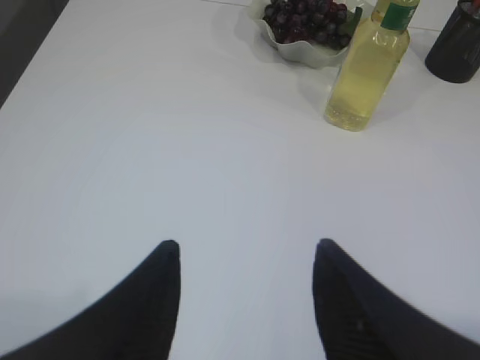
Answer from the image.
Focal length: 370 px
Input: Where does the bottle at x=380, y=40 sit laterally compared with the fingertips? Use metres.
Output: 0.150 metres right
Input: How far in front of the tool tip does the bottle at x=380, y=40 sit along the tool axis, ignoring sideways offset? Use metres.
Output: about 0.334 metres
